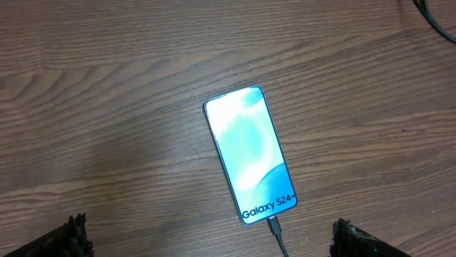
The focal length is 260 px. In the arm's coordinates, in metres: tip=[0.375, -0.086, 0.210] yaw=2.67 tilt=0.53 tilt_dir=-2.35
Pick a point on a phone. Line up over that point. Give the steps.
Phone: at (236, 110)
Spot straight below the gripper: (177, 180)
Offset right in the picture ≈ 0.068 m
Offset up in the picture ≈ 0.084 m
Picture right, in the arm's axes = (cos(yaw), sin(yaw)) = (cos(2.67), sin(2.67)) = (-0.891, 0.454)
Picture up, in the arm's axes = (-sin(yaw), cos(yaw)) = (-0.454, -0.891)
Move = offset right * picture right + offset up * picture up = 0.068 * (-0.891, 0.454) + 0.084 * (-0.454, -0.891) = (-0.099, -0.044) m
Target = tip + move = (0.375, -0.086) + (-0.099, -0.044) = (0.276, -0.130) m
Distance to move = sqrt((-0.099)^2 + (-0.044)^2) = 0.108 m
Lined up before moving (within 0.02 m)? 0.108 >= 0.02, so no
